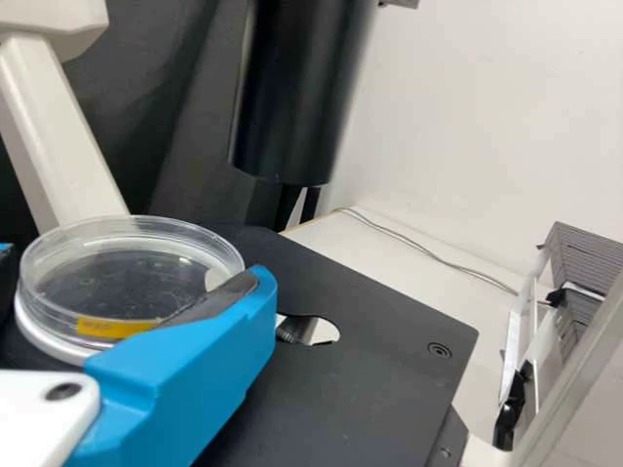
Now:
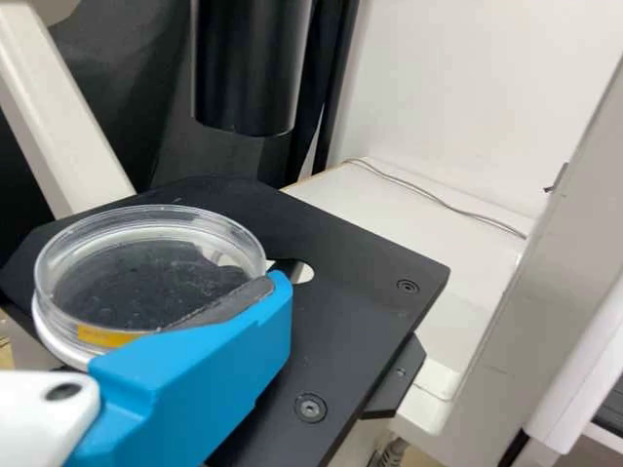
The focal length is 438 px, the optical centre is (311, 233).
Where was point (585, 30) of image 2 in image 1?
out of view
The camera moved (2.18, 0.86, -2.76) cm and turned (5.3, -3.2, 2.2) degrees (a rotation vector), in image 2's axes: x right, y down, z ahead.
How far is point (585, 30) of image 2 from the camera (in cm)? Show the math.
In image 1: out of view, so can't triangulate
Estimated depth: about 66.9 cm
